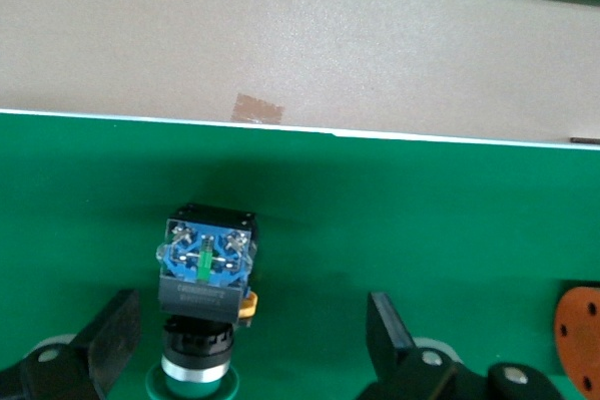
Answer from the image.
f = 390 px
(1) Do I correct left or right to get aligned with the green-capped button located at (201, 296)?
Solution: Left for the green-capped button located at (201, 296).
